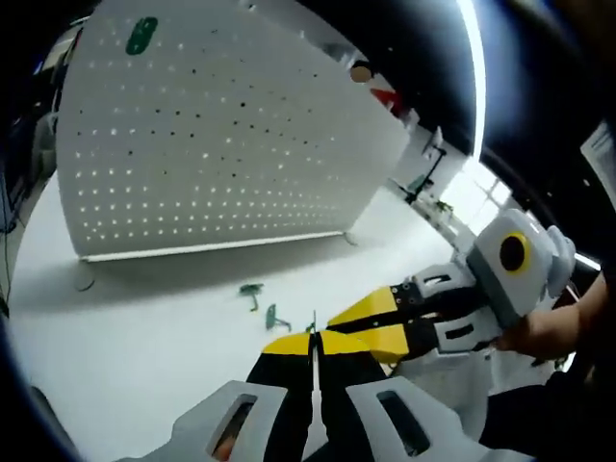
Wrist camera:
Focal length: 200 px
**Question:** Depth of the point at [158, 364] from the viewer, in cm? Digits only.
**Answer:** 16.0

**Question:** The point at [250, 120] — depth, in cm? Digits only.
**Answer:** 23.0

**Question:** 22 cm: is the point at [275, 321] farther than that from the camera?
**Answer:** yes

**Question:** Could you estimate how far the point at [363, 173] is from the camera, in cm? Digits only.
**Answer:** 48.2

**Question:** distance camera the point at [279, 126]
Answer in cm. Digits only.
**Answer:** 26.2

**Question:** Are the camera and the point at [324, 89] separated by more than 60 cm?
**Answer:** no

